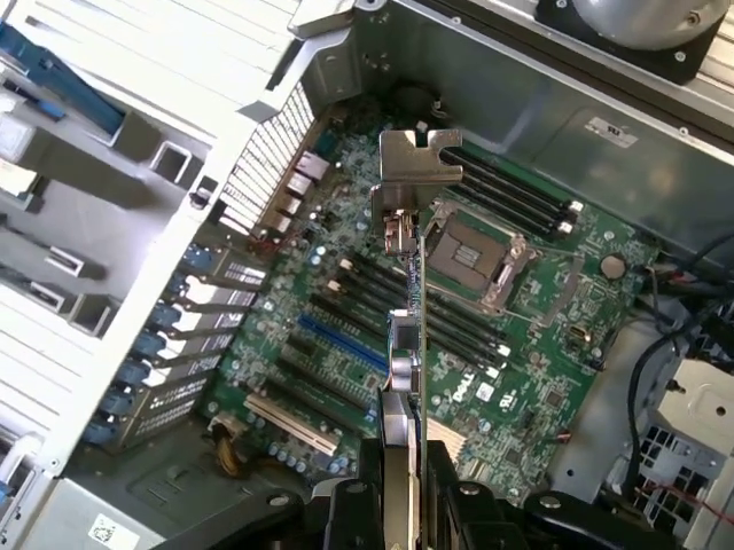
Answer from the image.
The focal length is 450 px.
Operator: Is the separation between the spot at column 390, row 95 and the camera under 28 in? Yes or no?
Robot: yes
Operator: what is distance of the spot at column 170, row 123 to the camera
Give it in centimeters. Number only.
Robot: 44
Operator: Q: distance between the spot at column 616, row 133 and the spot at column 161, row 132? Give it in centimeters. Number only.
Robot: 39
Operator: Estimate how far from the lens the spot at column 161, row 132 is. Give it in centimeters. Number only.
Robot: 44
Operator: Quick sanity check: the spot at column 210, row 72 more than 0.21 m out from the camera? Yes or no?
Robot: yes
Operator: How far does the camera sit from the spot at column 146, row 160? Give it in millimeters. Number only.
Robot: 433
